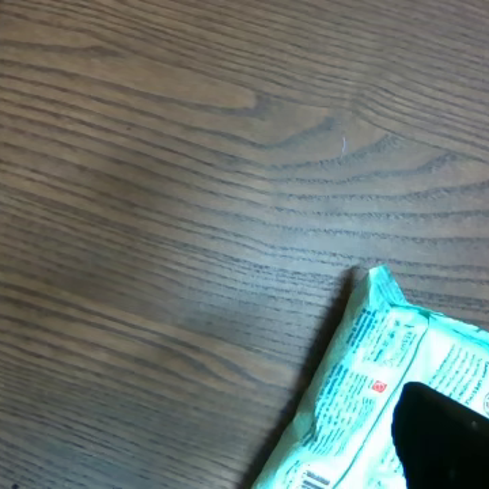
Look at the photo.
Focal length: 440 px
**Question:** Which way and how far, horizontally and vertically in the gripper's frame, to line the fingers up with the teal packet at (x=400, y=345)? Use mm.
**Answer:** The in-plane displacement from the gripper axis to the teal packet at (x=400, y=345) amounts to 92 mm right and 45 mm down.

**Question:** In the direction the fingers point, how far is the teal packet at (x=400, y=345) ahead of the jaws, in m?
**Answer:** Counting only the direction the gripper points, the teal packet at (x=400, y=345) is ahead of the jaw tips by 0.074 m.

